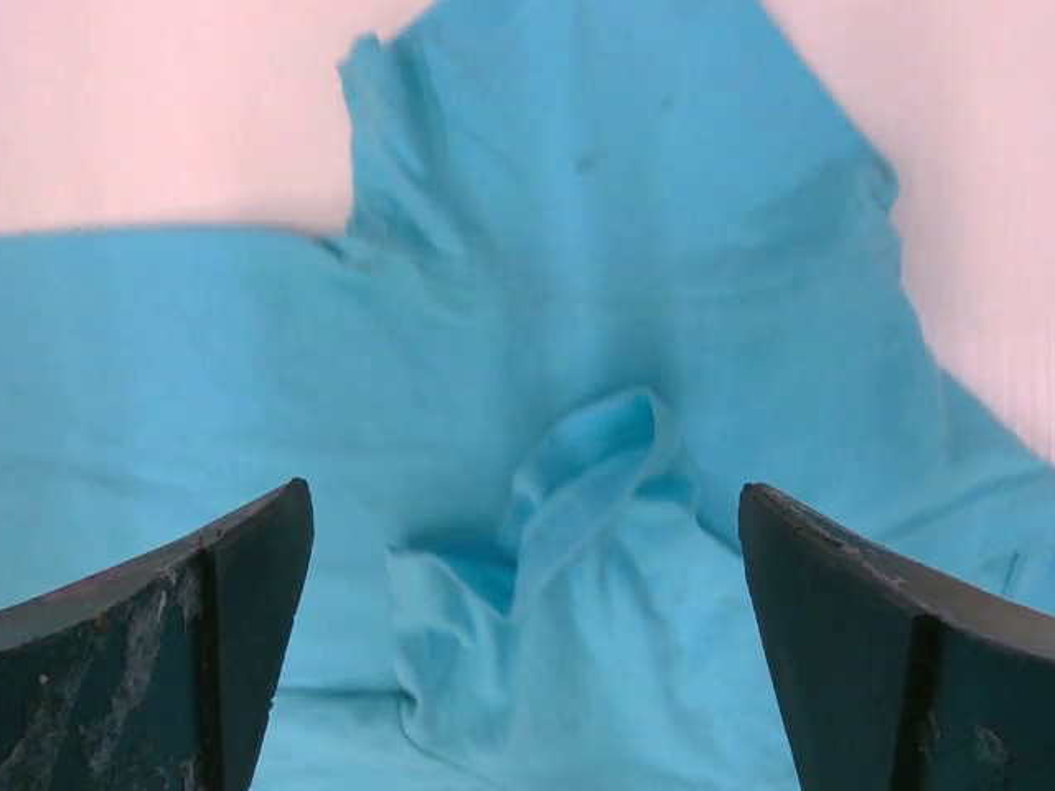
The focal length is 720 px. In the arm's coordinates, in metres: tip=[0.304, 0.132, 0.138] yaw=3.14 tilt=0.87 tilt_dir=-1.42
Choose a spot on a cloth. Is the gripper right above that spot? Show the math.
Cloth: pixel (592, 333)
Where the gripper would land: (580, 455)
Error right in the image: about 0.003 m
Error up in the image: about 0.045 m
Image right, in the arm's axes = (cos(yaw), sin(yaw)) = (cos(3.14), sin(3.14)) = (-1.000, 0.002)
Image up, in the arm's axes = (-sin(yaw), cos(yaw)) = (-0.002, -1.000)
Move = error right * image right + error up * image up = 0.003 * (-1.000, 0.002) + 0.045 * (-0.002, -1.000) = (-0.003, -0.045) m
Goal = tip + move = (0.304, 0.132) + (-0.003, -0.045) = (0.301, 0.087) m
Length of the move = sqrt((-0.003)^2 + (-0.045)^2) = 0.045 m
Lined up (within 0.02 m)? 0.045 >= 0.02, so no
